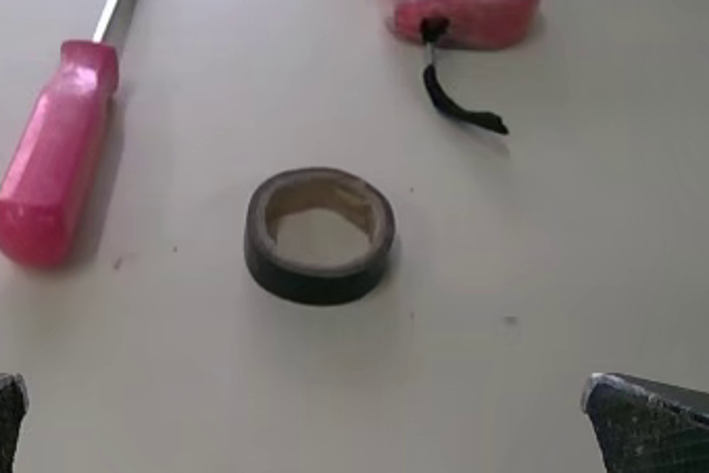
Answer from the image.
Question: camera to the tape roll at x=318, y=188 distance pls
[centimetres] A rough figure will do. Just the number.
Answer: 23

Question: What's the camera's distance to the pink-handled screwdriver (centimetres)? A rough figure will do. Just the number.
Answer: 21

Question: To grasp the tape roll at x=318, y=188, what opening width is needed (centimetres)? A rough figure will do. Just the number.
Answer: 4

